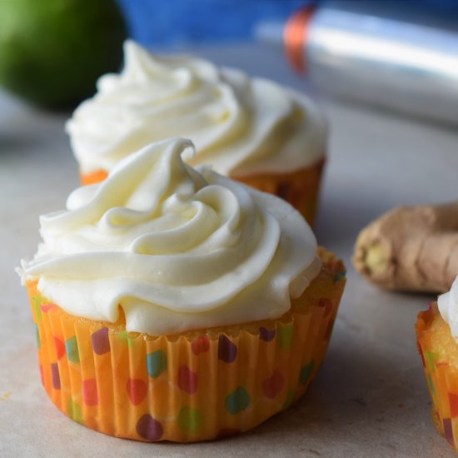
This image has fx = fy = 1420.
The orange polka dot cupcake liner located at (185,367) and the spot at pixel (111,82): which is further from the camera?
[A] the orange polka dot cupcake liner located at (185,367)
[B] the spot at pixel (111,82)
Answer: B
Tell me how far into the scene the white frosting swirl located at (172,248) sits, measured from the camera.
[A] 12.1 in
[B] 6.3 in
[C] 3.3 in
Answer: A
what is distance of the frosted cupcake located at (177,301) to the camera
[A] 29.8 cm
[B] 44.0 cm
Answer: A
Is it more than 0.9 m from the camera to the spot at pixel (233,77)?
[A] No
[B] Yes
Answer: A
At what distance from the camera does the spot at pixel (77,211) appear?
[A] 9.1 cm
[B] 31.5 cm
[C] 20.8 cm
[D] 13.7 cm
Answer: B
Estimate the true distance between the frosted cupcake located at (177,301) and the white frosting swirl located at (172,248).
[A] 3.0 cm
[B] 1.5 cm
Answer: B
